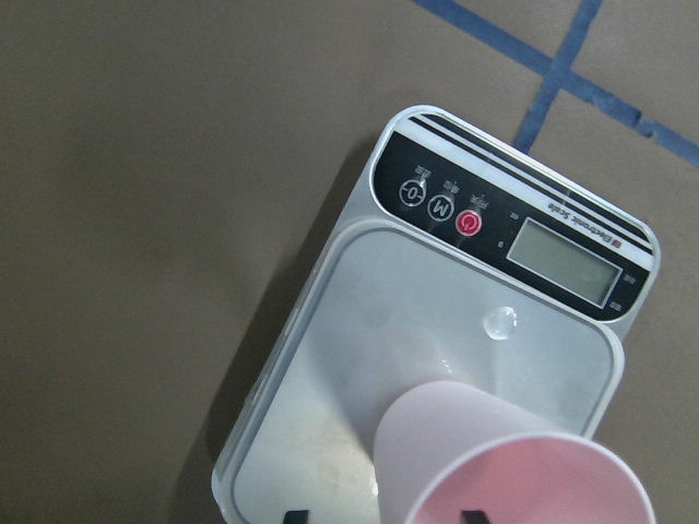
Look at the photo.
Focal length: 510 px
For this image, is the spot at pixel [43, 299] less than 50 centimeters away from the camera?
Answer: Yes
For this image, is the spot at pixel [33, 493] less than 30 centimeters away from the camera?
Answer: Yes
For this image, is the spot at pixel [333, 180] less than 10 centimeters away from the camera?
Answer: No
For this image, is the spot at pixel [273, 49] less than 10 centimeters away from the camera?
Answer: No
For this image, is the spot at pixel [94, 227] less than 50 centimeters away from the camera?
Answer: Yes
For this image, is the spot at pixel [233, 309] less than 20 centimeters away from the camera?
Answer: No
